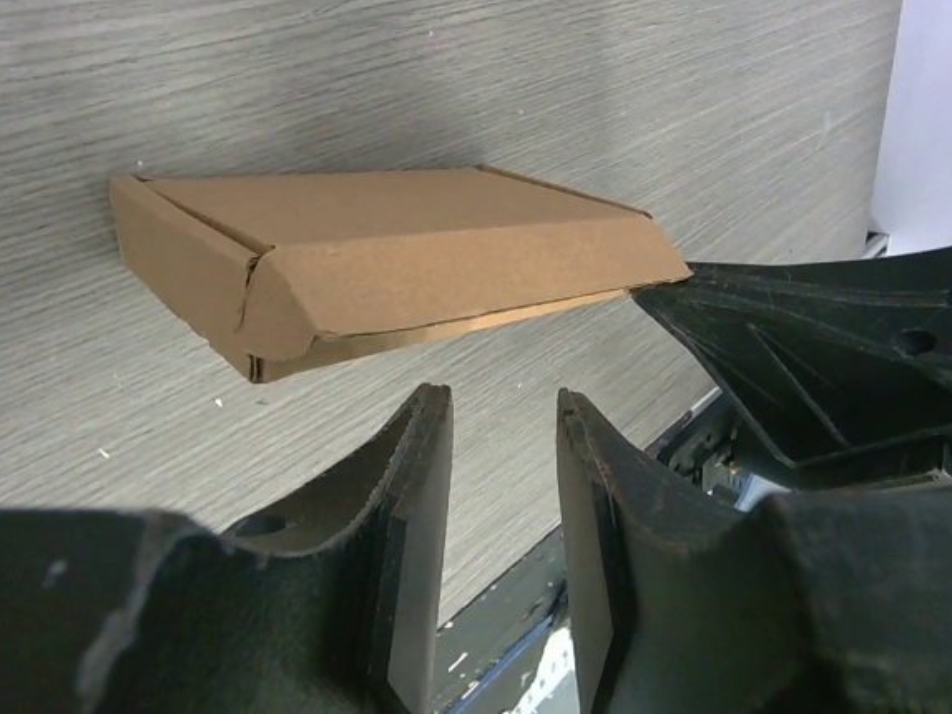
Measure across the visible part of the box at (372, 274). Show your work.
Physical size ≈ 15.0 cm
Edges: (142, 280), (685, 267)
Apparent size = √((685 − 142)² + (280 − 267)²) = 543 px
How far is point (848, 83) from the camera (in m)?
0.496
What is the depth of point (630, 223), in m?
0.198
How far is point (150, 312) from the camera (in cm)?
18.9
